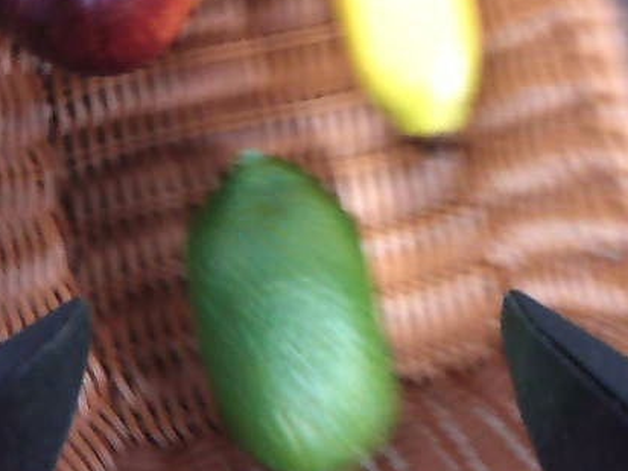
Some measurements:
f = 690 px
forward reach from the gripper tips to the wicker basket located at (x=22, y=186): 8.3 cm.
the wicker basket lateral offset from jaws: Left by 8.3 cm.
